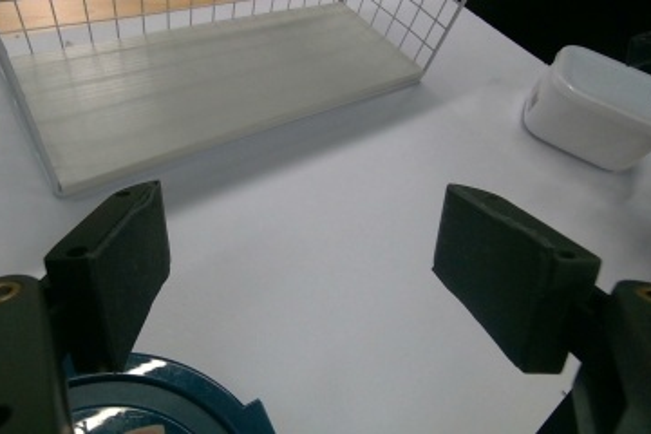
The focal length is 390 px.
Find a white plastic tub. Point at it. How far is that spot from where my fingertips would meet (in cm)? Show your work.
Where the fingertips would meet: pixel (294, 200), depth ≈ 10.8 cm
White plastic tub: pixel (595, 109), depth ≈ 38.2 cm
Ahead = object depth - fingertip depth = 38.2 - 10.8 = 27.4 cm
Right of the fingertips ≈ 30.9 cm
Down from the fingertips ≈ -10.1 cm
Straight-line distance = sqrt(ahead^2 + right^2 + down^2) = sqrt(27.4^2 + 30.9^2 + (-10.1)^2) = 42.5 cm
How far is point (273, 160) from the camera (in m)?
0.338
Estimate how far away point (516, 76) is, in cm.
51.1
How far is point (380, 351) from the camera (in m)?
0.257
